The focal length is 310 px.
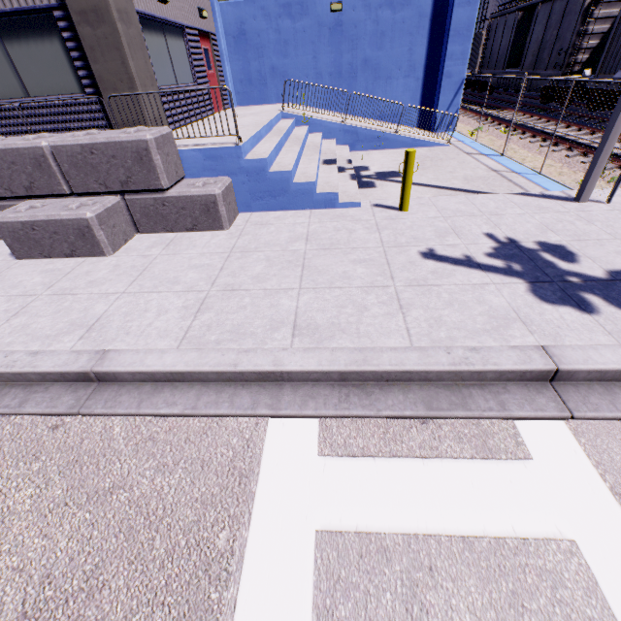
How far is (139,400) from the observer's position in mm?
3396

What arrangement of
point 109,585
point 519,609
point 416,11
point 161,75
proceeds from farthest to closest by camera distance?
point 416,11 > point 161,75 > point 109,585 > point 519,609

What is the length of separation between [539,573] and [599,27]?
22718 mm

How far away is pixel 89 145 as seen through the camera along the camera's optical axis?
5613 millimetres

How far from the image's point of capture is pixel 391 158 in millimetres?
10938

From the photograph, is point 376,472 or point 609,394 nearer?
point 376,472

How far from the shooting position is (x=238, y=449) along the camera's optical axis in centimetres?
295

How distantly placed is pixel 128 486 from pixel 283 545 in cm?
148

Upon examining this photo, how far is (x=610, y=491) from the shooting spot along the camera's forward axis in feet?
8.11

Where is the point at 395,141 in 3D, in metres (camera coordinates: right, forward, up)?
(3.26, 11.93, 6.51)

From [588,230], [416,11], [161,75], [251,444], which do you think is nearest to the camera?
[251,444]

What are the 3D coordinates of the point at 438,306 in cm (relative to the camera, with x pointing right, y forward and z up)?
(166, 405, 6)

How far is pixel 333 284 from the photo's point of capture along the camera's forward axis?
4609mm

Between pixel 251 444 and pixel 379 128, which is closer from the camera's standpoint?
pixel 251 444

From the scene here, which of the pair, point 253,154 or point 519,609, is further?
point 253,154

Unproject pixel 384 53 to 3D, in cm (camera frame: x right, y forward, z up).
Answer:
(312, 1305, 1079)

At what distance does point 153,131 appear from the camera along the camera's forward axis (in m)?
5.71

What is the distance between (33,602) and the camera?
85.1 inches

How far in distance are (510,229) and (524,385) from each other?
365 centimetres

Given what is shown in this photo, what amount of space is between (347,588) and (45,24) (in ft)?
36.7

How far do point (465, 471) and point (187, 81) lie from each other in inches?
509

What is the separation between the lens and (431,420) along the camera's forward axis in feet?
10.0

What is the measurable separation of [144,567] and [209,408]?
1.31 meters
